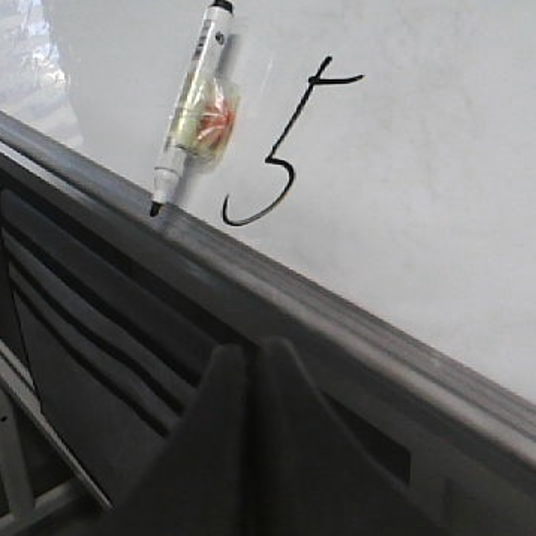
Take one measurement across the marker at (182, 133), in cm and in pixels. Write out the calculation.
Actual size ≈ 12.7 cm
Opposite edges: (156, 214), (226, 1)
Apparent size = √((226 − 156)² + (214 − 1)²) = 224 px
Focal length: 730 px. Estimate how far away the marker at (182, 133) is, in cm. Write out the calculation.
Distance = focal length × actual size ÷ apparent size = 730 × 12.7 ÷ 224 = 41.4 cm
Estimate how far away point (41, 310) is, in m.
0.73
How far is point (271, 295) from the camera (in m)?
0.33
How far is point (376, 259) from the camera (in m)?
0.31
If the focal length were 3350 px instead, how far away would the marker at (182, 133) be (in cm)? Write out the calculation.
Distance = focal length × actual size ÷ apparent size = 3350 × 12.7 ÷ 224 = 189.9 cm
